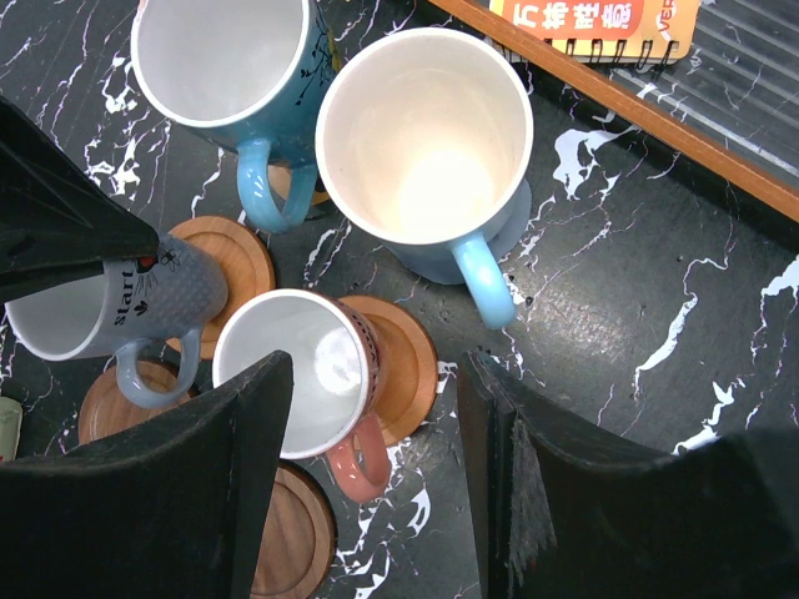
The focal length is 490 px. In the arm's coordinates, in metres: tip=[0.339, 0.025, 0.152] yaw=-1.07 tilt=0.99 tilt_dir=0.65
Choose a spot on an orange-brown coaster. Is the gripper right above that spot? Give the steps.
Orange-brown coaster: at (406, 399)
Where the gripper would land: (430, 355)
Error right in the picture: about -0.013 m
Error up in the picture: about -0.025 m
Picture right, in the arm's axes = (cos(yaw), sin(yaw)) = (cos(-1.07), sin(-1.07)) = (0.480, -0.877)
Picture up, in the arm's axes = (-sin(yaw), cos(yaw)) = (0.877, 0.480)
Move = error right * picture right + error up * picture up = -0.013 * (0.480, -0.877) + (-0.025) * (0.877, 0.480) = (-0.028, -0.001) m
Goal = tip + move = (0.339, 0.025) + (-0.028, -0.001) = (0.311, 0.024) m
Length of the move = sqrt((-0.028)^2 + (-0.001)^2) = 0.028 m
Lined up (within 0.02 m)? 0.028 >= 0.02, so no
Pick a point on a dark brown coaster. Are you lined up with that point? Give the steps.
Dark brown coaster: at (297, 543)
Where the gripper would land: (430, 355)
Error right in the picture: about -0.079 m
Error up in the picture: about -0.111 m
Picture right, in the arm's axes = (cos(yaw), sin(yaw)) = (cos(-1.07), sin(-1.07)) = (0.480, -0.877)
Picture up, in the arm's axes = (-sin(yaw), cos(yaw)) = (0.877, 0.480)
Move = error right * picture right + error up * picture up = -0.079 * (0.480, -0.877) + (-0.111) * (0.877, 0.480) = (-0.135, 0.016) m
Goal = tip + move = (0.339, 0.025) + (-0.135, 0.016) = (0.204, 0.041) m
Length of the move = sqrt((-0.135)^2 + 0.016^2) = 0.136 m
Lined up (within 0.02 m)? 0.136 >= 0.02, so no
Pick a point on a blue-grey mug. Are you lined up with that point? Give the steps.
Blue-grey mug: at (240, 71)
Where the gripper would land: (430, 355)
Error right in the picture: about -0.093 m
Error up in the picture: about 0.149 m
Picture right, in the arm's axes = (cos(yaw), sin(yaw)) = (cos(-1.07), sin(-1.07)) = (0.480, -0.877)
Picture up, in the arm's axes = (-sin(yaw), cos(yaw)) = (0.877, 0.480)
Move = error right * picture right + error up * picture up = -0.093 * (0.480, -0.877) + 0.149 * (0.877, 0.480) = (0.086, 0.153) m
Goal = tip + move = (0.339, 0.025) + (0.086, 0.153) = (0.425, 0.178) m
Length of the move = sqrt(0.086^2 + 0.153^2) = 0.176 m
Lined up (within 0.02 m)? 0.176 >= 0.02, so no
